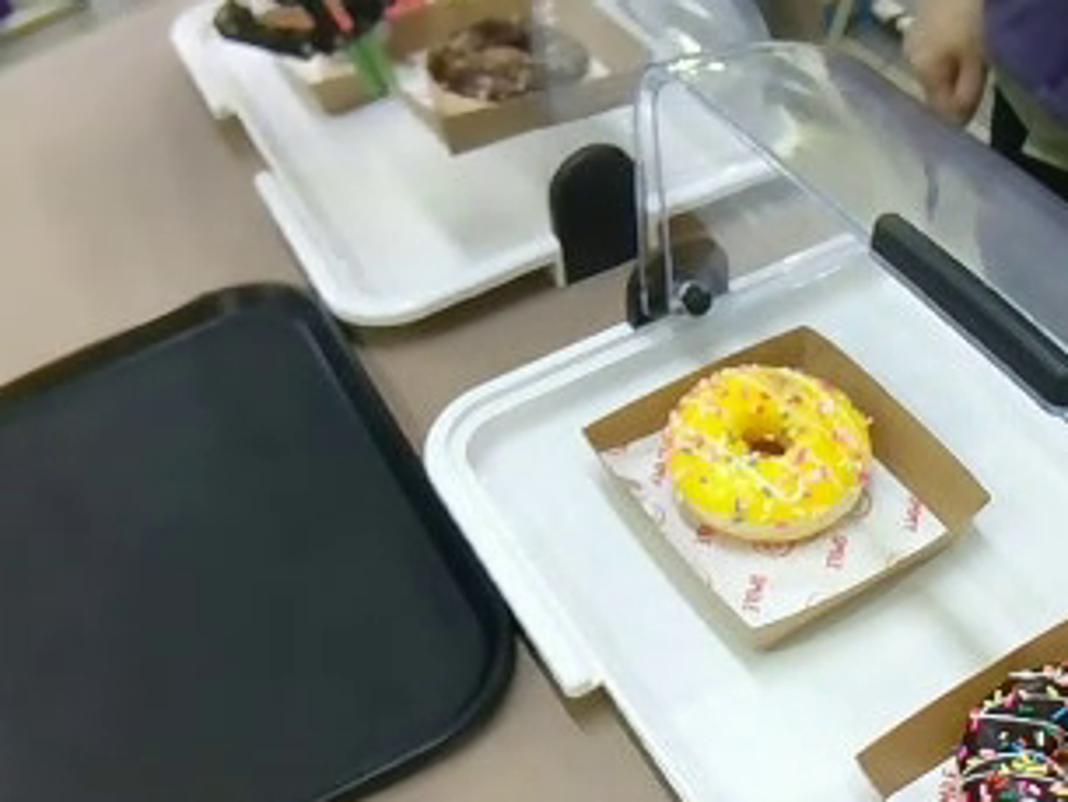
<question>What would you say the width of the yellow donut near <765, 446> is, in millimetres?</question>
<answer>92 millimetres</answer>
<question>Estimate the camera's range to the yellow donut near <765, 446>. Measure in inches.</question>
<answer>23.1 inches</answer>
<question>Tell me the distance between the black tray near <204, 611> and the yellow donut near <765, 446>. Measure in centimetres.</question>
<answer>27.8 centimetres</answer>
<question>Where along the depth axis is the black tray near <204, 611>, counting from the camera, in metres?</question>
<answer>0.583 metres</answer>
